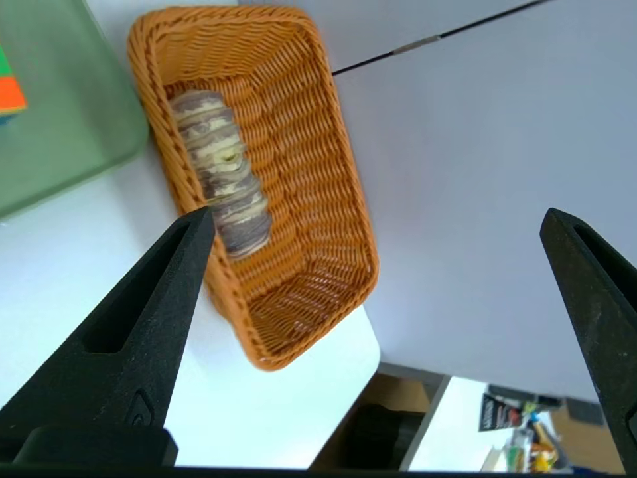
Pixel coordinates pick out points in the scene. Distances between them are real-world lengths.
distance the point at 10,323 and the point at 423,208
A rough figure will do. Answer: 36cm
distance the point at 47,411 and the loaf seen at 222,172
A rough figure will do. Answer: 32cm
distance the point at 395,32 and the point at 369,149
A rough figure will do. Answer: 12cm
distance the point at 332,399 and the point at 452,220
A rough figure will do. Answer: 28cm
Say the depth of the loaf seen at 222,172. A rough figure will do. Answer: I'd estimate 37cm.
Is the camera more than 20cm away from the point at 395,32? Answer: yep
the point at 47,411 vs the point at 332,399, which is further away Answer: the point at 332,399
